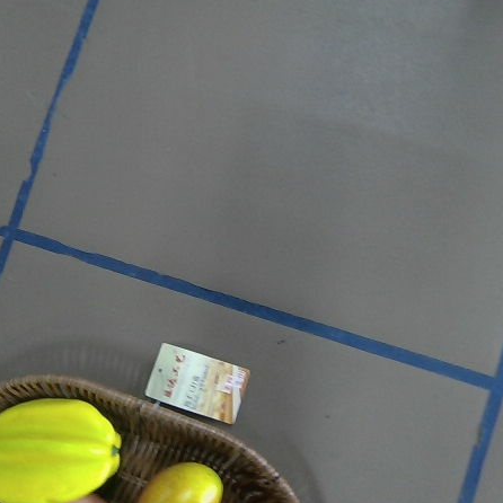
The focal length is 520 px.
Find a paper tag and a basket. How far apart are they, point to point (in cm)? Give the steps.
Paper tag: pixel (191, 381), depth ≈ 39.4 cm
Basket: pixel (160, 438), depth ≈ 38.2 cm
Gap in the image plane ≈ 4.4 cm
Depth gap = 39.4 - 38.2 = 1.2 cm
Straight-line distance = √(gap in the image plane² + depth gap²) = √(4.4² + 1.2²) = 4.6 cm
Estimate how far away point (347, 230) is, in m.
0.401
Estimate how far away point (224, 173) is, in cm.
41.9
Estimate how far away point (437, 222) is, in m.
0.393
